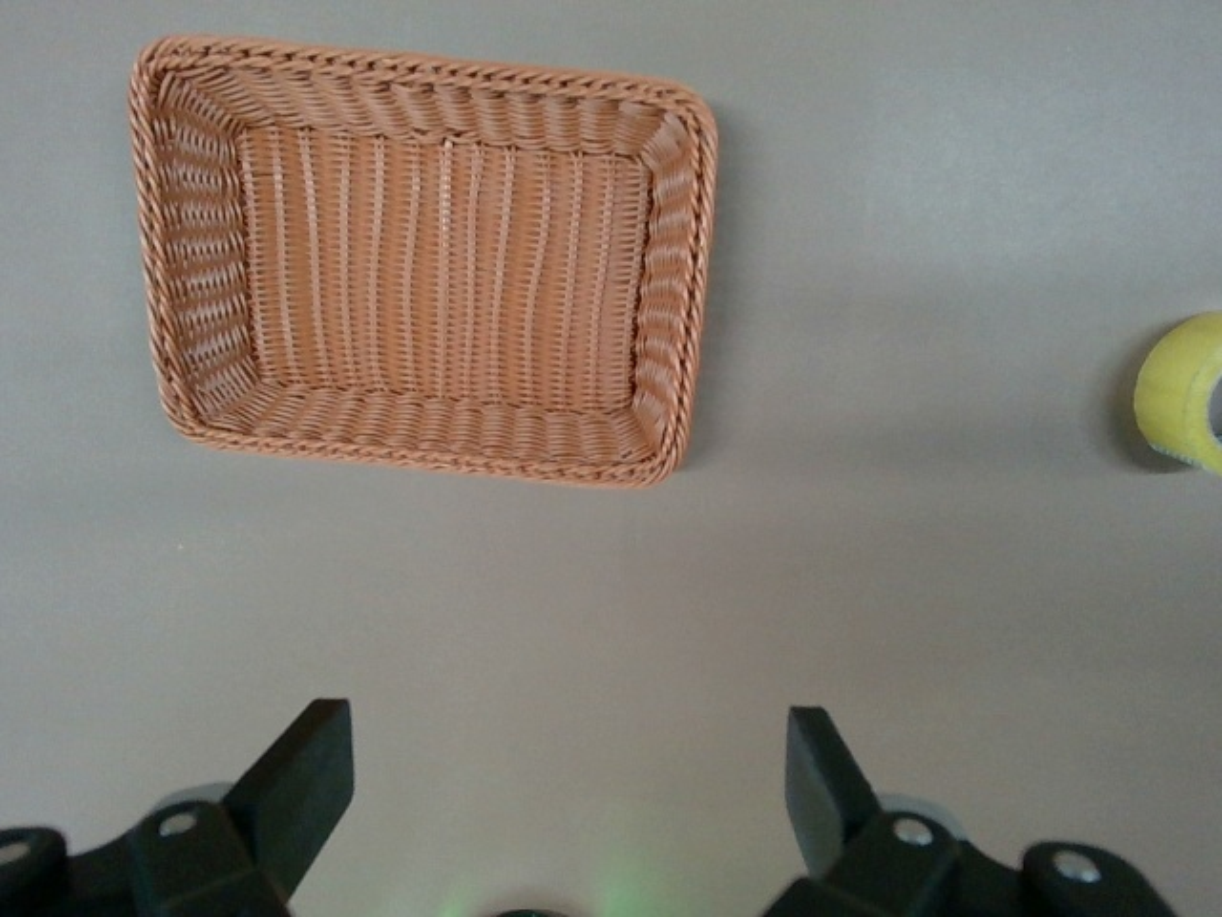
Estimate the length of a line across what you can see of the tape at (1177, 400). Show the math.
Physical size ≈ 8.9 cm
Opposite edges: (1178, 327), (1178, 457)
Size in pixels = 457 − 327 = 130 px
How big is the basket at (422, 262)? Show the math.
Physical size ≈ 34.6 cm
Opposite edges: (142, 236), (703, 288)
Size in pixels = √((703 − 142)² + (288 − 236)²) = 563 px
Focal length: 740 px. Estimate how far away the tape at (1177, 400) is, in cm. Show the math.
Depth = focal length × physical size / size in pixels = 740 × 8.9 / 130 = 50.7 cm
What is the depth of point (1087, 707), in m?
0.603
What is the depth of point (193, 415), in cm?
48.6
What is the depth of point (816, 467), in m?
0.548
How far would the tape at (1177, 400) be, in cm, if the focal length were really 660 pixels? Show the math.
Depth = focal length × physical size / size in pixels = 660 × 8.9 / 130 = 45.2 cm
